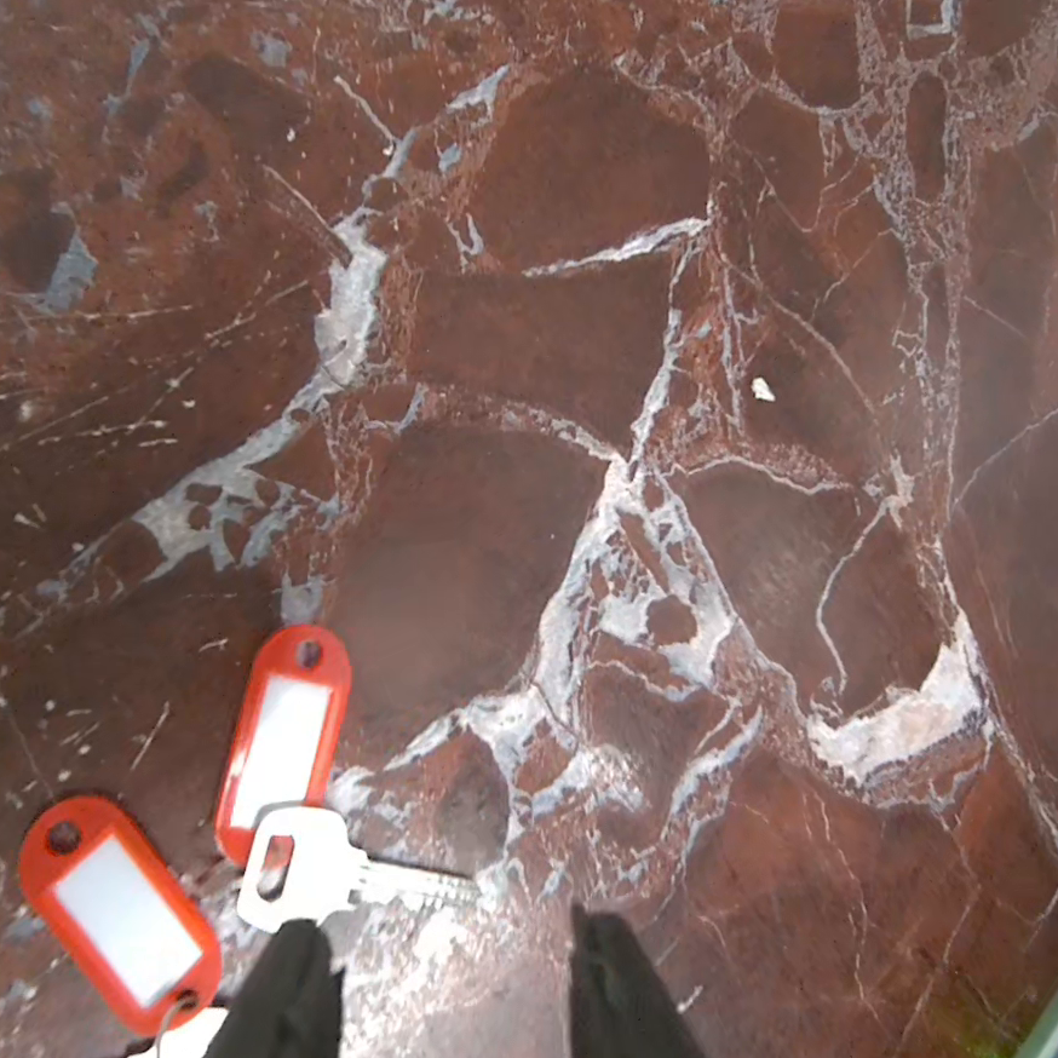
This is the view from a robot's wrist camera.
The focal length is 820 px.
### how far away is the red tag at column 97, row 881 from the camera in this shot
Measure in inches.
6.4 inches.

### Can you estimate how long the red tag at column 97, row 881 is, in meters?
0.048 meters.

